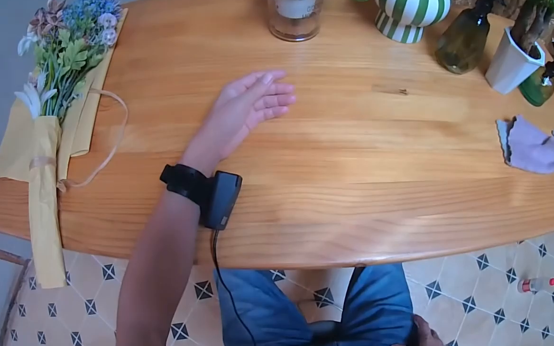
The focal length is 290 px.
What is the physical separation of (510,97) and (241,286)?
2.246 feet

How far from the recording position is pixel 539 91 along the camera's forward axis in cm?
40.1

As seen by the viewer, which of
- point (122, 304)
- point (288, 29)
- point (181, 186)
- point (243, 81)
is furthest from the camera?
point (288, 29)

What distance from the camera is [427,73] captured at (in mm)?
452

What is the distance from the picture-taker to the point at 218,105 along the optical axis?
0.35 meters

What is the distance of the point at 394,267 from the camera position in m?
0.61

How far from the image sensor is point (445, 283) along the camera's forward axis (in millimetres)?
966

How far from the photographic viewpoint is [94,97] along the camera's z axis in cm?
44.1

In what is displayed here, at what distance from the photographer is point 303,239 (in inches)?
13.82

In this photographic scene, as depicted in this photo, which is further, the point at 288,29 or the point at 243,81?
the point at 288,29

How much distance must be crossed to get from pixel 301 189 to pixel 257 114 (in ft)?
0.40

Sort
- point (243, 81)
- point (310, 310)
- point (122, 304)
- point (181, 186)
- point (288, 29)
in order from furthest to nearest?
point (310, 310) → point (288, 29) → point (243, 81) → point (181, 186) → point (122, 304)

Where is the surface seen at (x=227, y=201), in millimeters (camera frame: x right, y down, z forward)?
(-59, 34, 341)

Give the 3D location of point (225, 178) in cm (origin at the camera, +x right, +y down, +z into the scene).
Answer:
(-6.1, 0.7, 34.4)

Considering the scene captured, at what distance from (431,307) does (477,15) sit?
1030mm

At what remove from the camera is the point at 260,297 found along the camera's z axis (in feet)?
1.90

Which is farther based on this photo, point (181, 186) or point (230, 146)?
point (230, 146)

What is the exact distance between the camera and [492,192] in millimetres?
364

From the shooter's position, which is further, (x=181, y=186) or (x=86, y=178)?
(x=86, y=178)

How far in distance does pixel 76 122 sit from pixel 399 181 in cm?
53.3

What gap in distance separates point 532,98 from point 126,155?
76.4 centimetres

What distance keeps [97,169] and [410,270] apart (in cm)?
108.0

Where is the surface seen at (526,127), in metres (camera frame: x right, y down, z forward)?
(0.444, -0.076, 0.373)
